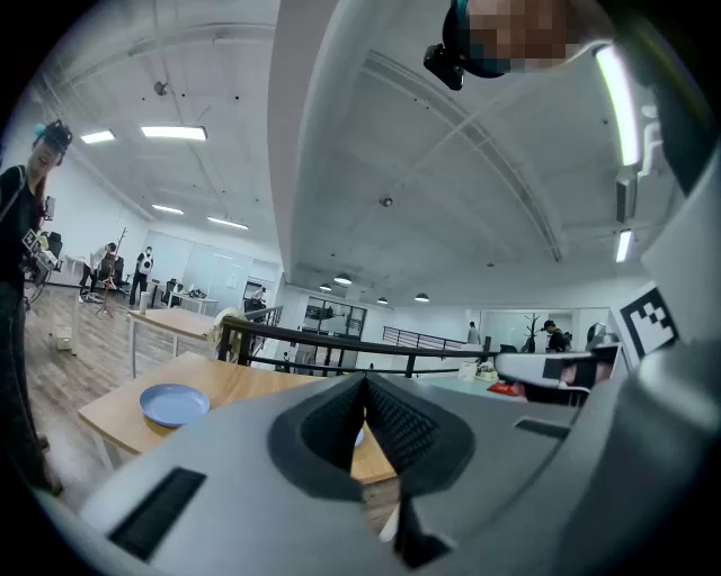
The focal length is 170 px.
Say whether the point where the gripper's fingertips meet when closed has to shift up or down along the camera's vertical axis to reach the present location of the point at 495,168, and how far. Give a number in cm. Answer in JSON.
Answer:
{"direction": "up", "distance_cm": 171.4}

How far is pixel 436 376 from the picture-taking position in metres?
1.517

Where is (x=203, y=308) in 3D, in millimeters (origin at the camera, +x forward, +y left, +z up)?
(3262, 3839, -464)

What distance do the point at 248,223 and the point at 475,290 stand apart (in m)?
7.450

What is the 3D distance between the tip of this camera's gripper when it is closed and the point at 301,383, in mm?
972

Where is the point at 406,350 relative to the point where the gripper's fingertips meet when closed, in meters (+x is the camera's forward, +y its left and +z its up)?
(1.329, -0.398, -0.489)

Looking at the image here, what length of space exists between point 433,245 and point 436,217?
3.741ft

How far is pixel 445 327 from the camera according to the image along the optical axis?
5831 mm

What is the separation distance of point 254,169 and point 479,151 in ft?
13.031

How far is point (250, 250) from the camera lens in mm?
4662

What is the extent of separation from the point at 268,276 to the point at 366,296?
157.68 inches

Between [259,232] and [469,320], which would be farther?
[469,320]

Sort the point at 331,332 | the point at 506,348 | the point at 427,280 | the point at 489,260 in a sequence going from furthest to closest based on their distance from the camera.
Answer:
the point at 331,332 > the point at 427,280 > the point at 489,260 > the point at 506,348

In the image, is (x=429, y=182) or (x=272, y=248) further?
(x=272, y=248)

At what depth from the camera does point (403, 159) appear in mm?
2069

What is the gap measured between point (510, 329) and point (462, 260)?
3043 mm

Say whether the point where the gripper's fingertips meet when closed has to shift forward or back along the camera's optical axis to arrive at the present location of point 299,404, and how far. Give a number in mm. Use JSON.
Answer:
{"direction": "back", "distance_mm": 44}

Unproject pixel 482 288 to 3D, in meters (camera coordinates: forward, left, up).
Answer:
(4.710, -3.869, 0.042)

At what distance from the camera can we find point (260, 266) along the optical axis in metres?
4.883

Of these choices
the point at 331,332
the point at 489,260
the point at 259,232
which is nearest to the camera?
the point at 489,260

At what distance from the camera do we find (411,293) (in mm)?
6824

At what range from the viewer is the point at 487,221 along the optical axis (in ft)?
9.195

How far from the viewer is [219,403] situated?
459 mm

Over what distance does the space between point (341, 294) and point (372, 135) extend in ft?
19.392

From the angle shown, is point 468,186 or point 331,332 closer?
point 468,186

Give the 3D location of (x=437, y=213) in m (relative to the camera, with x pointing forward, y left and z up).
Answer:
(3.017, -1.520, 1.519)

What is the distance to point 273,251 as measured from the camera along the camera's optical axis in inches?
194.19
